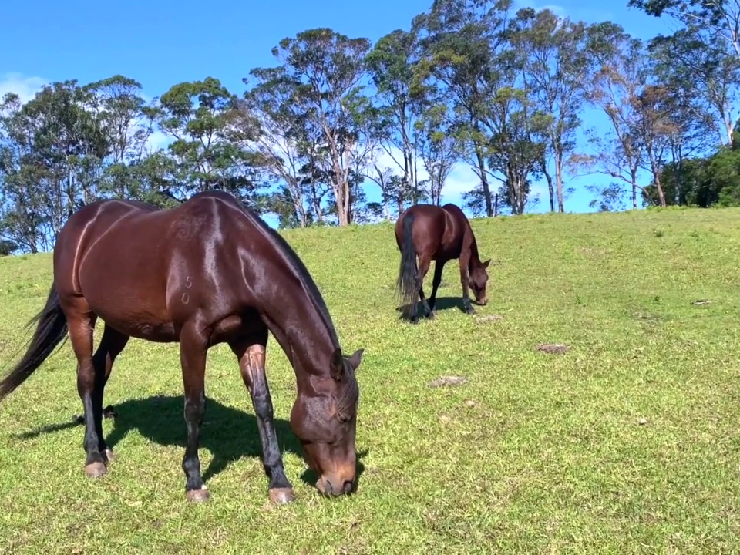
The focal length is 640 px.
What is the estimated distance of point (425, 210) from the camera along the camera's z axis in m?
11.9

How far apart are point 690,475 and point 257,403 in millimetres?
2943

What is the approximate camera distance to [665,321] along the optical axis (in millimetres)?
10232

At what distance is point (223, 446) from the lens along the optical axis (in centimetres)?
548

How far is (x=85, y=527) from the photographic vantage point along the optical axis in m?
3.93

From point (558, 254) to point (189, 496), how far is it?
50.1ft

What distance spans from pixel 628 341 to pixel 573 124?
3648 cm

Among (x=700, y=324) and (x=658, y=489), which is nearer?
(x=658, y=489)

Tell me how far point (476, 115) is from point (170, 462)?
1575 inches

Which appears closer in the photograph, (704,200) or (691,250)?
(691,250)

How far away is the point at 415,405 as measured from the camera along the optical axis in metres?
6.37

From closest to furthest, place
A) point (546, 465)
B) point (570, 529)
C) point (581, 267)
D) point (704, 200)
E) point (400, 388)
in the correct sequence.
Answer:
point (570, 529) → point (546, 465) → point (400, 388) → point (581, 267) → point (704, 200)

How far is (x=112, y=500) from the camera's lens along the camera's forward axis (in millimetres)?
4353

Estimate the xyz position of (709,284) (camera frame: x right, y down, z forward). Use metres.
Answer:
(7.04, 0.14, 13.83)

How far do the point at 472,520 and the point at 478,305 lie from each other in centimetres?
903

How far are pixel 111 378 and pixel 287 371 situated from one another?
94.1 inches

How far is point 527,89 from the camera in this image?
136 feet

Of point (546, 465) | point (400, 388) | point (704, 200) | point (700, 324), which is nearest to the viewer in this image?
point (546, 465)

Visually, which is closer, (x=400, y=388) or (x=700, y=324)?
(x=400, y=388)

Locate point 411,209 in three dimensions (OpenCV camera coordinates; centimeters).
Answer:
(75, -125, 1186)

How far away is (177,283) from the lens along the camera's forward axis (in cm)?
443

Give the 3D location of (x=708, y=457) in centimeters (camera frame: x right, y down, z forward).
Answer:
(236, 126, 466)

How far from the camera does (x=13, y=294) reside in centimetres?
1644
